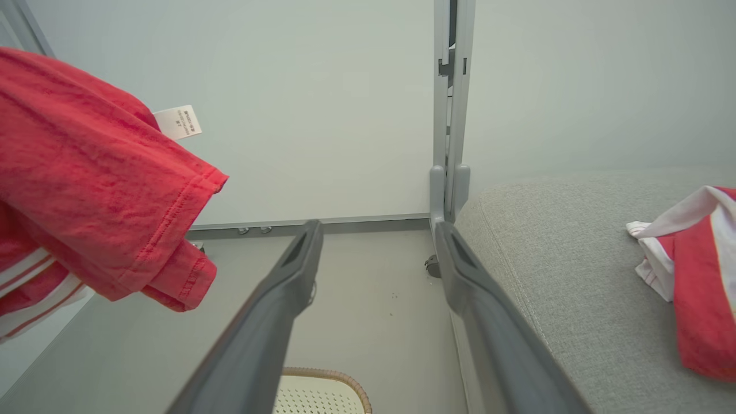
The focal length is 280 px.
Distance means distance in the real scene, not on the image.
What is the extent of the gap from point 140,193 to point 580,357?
366 mm

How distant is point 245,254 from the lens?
93.0 cm

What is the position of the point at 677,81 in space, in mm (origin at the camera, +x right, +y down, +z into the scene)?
(720, -292, 612)

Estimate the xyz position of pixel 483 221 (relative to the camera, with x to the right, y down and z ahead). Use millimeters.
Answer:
(174, 22, 422)

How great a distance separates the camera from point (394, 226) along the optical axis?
3.113 feet

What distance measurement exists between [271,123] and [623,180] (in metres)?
0.74

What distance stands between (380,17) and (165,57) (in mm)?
530

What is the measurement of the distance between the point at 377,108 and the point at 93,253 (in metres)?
0.64

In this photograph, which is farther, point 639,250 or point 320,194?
point 320,194

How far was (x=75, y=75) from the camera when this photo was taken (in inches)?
7.16

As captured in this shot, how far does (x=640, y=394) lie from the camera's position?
195 millimetres

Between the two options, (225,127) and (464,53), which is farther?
(225,127)

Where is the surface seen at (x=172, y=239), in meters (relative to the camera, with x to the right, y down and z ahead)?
(-0.140, 0.023, 0.200)

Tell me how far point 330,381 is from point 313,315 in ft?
0.91

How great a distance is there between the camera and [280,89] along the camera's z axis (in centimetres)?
69.8

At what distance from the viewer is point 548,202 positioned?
390 mm

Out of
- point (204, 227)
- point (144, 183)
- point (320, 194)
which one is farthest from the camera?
point (204, 227)

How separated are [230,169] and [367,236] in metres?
0.46

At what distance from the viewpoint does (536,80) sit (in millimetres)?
642

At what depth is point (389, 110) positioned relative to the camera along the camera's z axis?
2.326ft

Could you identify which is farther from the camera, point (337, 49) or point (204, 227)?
point (204, 227)

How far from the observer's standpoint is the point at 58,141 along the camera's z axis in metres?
0.16

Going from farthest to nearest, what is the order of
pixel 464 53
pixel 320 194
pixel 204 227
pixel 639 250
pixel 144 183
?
pixel 204 227 → pixel 320 194 → pixel 464 53 → pixel 639 250 → pixel 144 183
